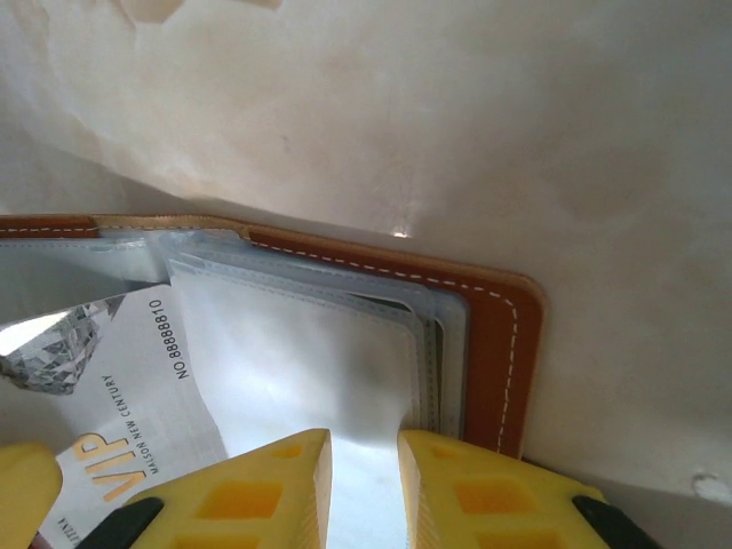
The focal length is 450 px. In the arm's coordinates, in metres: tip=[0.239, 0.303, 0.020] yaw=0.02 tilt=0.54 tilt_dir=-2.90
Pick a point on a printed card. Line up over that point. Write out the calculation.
Printed card: pixel (132, 383)
Spot straight below the gripper: (369, 448)
Gap right in the image ≈ -0.056 m
Gap up in the image ≈ 0.004 m
Image right, in the arm's axes = (cos(yaw), sin(yaw)) = (cos(0.02), sin(0.02)) = (1.000, 0.020)
Image up, in the arm's axes = (-sin(yaw), cos(yaw)) = (-0.020, 1.000)
Move = gap right * image right + gap up * image up = -0.056 * (1.000, 0.020) + 0.004 * (-0.020, 1.000) = (-0.056, 0.003) m
Target = tip + move = (0.239, 0.303) + (-0.056, 0.003) = (0.183, 0.306) m
Length of the move = sqrt((-0.056)^2 + 0.003^2) = 0.056 m
Lined up before moving (within 0.02 m)? 0.056 >= 0.02, so no
